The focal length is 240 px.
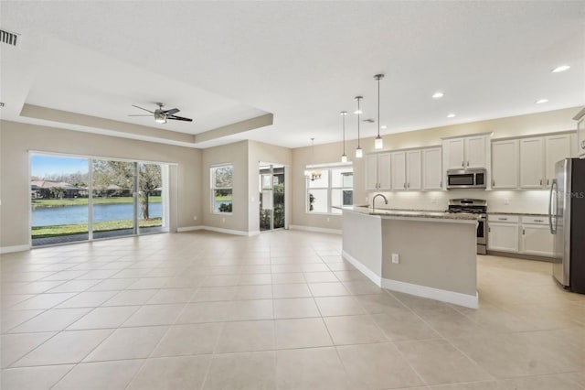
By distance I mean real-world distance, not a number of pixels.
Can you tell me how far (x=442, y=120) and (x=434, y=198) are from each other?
1.84 m

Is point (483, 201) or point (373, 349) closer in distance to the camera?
point (373, 349)

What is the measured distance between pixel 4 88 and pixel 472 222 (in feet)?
21.8

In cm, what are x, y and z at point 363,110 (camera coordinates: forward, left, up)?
(469, -138, 165)

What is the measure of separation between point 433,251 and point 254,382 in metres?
2.49

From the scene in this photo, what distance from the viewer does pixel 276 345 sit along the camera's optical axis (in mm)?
2078

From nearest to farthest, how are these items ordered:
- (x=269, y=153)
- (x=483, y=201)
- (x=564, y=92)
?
(x=564, y=92)
(x=483, y=201)
(x=269, y=153)

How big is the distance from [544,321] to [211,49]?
4.50m

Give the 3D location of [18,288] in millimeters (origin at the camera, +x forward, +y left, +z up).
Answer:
(3277, 3725, -1275)

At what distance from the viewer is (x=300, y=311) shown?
8.76ft

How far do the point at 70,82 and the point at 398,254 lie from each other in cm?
575

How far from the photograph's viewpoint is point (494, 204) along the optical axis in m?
5.30

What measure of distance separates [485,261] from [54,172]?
32.6 ft

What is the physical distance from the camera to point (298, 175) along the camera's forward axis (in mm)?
8531

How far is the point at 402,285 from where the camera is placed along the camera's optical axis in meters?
3.20

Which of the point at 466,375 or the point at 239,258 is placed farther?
the point at 239,258

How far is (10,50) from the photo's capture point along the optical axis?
259 cm

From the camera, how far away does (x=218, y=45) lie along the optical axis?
2.55 m

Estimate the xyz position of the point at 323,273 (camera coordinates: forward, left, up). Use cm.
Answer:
(391, -50, -127)

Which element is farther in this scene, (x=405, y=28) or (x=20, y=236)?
(x=20, y=236)

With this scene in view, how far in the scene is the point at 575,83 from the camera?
11.6 ft

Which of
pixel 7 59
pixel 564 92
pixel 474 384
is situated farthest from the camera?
pixel 564 92

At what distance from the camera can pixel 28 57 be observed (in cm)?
275
